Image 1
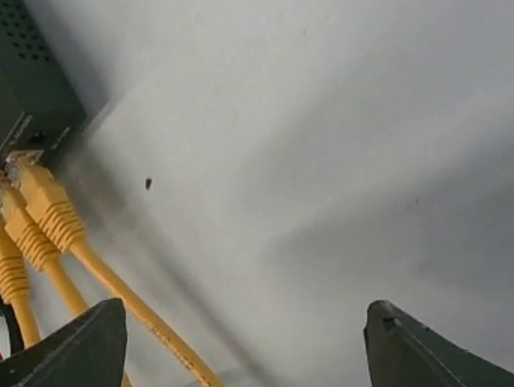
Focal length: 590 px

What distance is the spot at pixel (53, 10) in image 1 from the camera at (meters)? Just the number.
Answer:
0.216
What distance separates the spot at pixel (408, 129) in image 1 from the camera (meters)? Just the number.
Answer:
0.157
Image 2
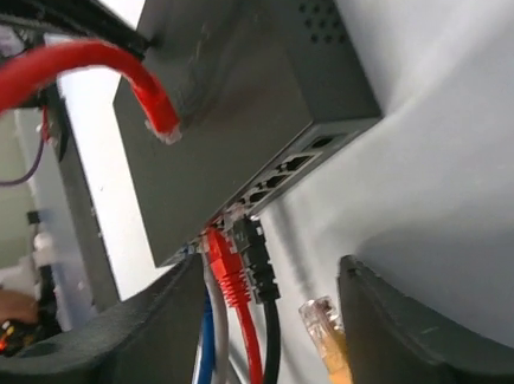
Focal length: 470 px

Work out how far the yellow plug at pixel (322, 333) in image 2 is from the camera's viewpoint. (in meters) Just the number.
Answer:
0.140
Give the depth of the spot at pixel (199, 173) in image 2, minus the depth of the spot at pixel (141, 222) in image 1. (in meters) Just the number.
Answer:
-0.035
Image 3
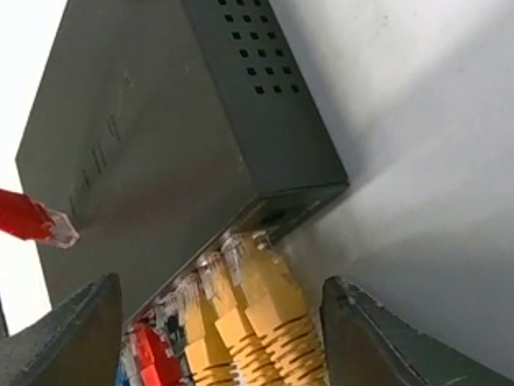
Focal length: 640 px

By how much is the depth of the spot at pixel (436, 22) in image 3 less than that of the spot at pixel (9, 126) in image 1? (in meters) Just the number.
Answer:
0.072
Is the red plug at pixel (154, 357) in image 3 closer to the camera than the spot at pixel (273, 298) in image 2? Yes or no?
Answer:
no
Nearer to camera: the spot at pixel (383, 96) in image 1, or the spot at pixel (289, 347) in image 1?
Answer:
spot at pixel (383, 96) in image 1
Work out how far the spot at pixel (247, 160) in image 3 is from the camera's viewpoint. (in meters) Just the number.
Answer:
0.134
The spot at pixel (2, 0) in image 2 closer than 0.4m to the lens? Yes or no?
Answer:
yes
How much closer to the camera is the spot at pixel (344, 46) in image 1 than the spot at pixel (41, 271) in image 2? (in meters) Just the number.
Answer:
0.820
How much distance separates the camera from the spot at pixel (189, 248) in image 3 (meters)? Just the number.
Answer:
0.155
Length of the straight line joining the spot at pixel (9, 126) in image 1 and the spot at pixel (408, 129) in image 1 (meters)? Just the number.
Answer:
0.126
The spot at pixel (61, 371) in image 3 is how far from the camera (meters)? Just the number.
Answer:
0.091
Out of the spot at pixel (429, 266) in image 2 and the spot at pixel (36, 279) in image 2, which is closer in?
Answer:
spot at pixel (429, 266) in image 2
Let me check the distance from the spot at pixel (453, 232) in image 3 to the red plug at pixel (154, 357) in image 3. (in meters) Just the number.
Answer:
0.112
